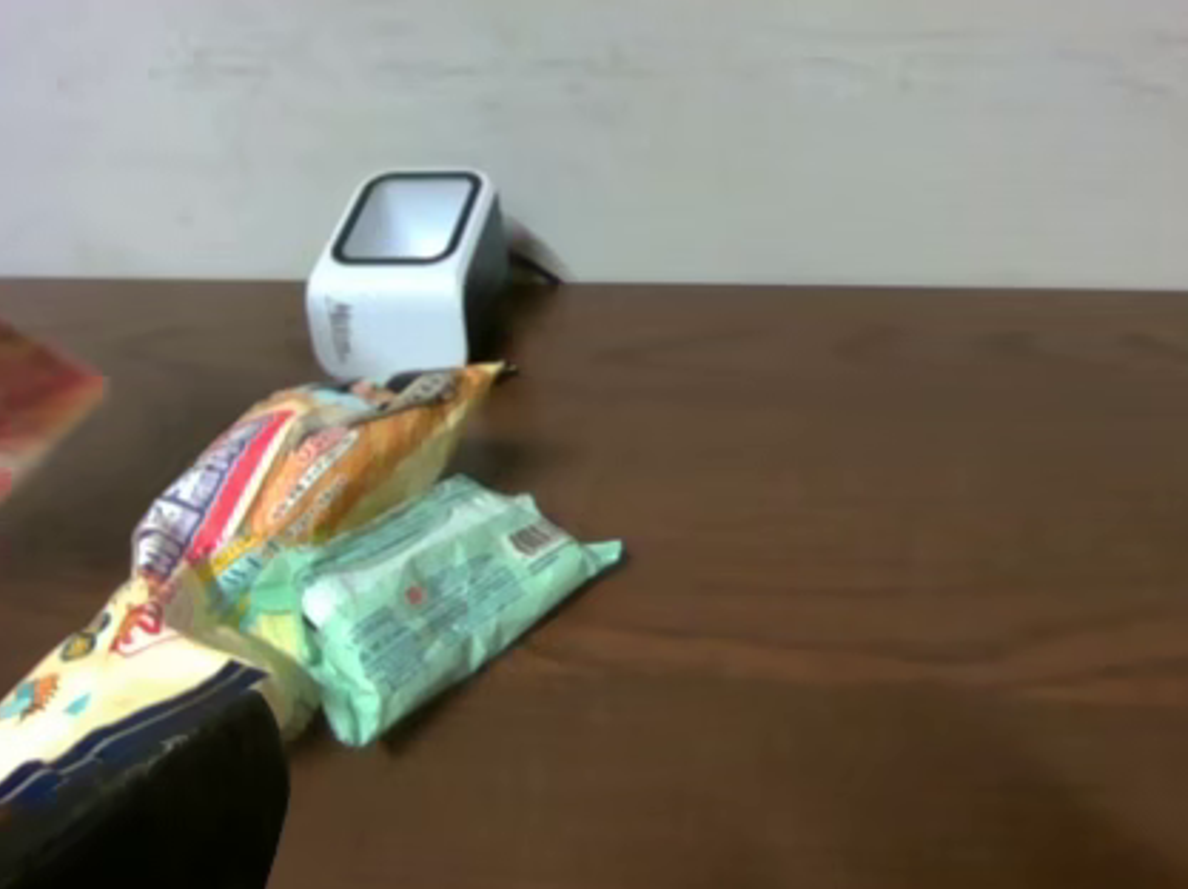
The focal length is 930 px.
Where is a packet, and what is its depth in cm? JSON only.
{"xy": [414, 599], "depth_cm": 30.8}
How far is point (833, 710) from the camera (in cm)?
30.5
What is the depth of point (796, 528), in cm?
39.0
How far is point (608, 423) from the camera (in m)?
0.47
